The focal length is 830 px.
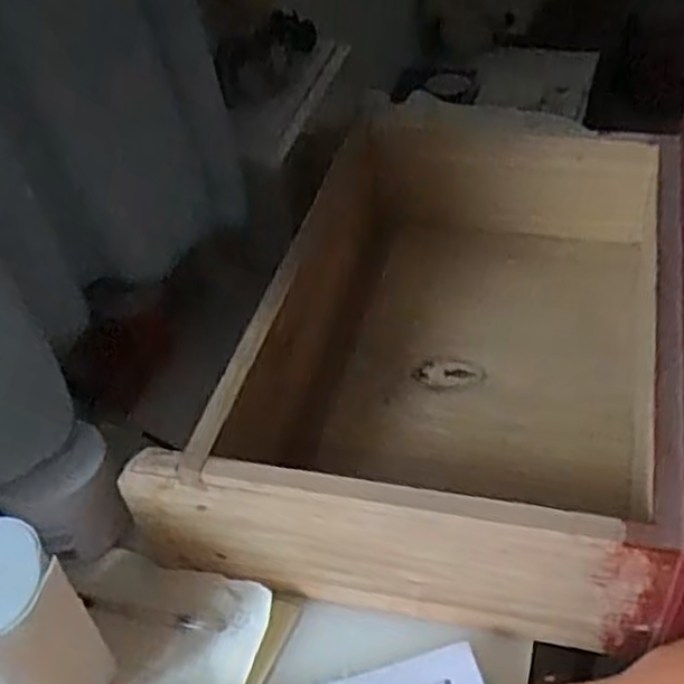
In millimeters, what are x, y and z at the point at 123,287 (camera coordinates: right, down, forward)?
(-171, -42, 665)

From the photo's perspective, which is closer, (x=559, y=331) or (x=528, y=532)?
(x=528, y=532)

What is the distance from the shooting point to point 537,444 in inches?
23.73

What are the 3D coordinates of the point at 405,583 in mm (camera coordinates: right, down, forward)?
(40, 150, 505)

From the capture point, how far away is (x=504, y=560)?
1.509 feet

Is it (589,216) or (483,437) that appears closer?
(483,437)

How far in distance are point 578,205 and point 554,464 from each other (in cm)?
28.7

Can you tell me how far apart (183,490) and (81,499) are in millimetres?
112

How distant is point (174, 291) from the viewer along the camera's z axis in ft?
2.26

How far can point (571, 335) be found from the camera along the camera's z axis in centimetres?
68.4

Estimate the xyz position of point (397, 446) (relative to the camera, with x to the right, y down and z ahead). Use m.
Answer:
(0.043, 0.080, 0.632)

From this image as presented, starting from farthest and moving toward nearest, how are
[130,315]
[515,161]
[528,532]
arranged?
[515,161], [130,315], [528,532]

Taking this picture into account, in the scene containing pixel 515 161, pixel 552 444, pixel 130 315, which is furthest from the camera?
pixel 515 161

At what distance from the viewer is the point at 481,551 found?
1.510 feet

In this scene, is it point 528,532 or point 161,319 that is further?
point 161,319

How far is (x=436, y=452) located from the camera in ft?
2.05

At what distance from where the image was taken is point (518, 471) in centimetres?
60.0

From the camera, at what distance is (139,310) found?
0.67m

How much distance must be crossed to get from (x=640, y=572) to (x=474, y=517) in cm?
9.5

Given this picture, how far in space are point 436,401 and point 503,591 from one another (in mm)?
201

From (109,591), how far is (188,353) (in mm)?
213

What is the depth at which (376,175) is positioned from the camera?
788 mm

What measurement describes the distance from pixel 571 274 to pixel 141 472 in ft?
1.42
